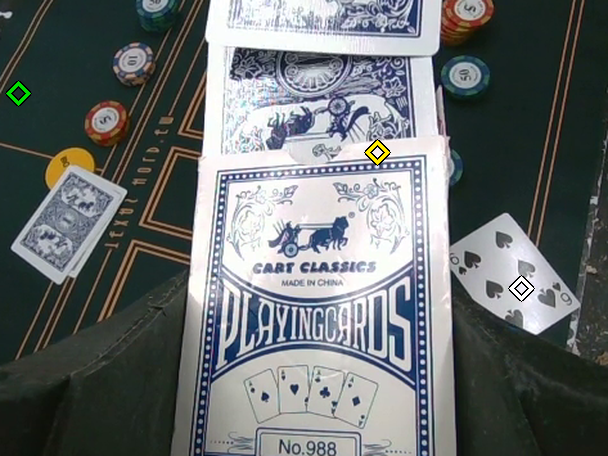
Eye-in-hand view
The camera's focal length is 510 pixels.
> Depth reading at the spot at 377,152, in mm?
125
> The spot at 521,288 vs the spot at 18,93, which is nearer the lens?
spot at 521,288
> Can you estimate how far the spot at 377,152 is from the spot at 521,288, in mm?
296
